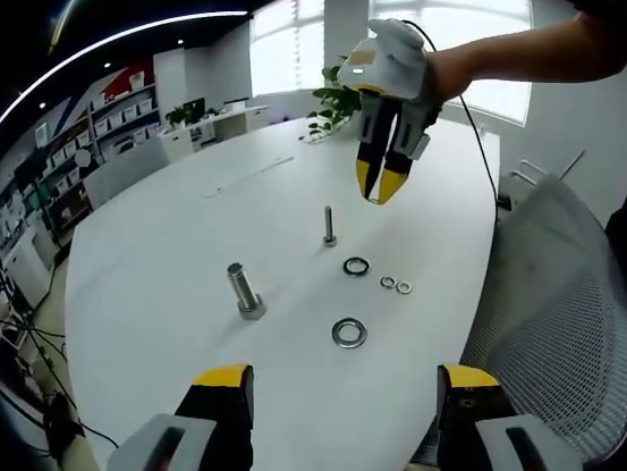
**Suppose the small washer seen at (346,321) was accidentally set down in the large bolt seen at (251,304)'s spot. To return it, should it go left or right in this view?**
right

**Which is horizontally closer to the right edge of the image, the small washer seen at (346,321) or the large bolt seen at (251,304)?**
the small washer

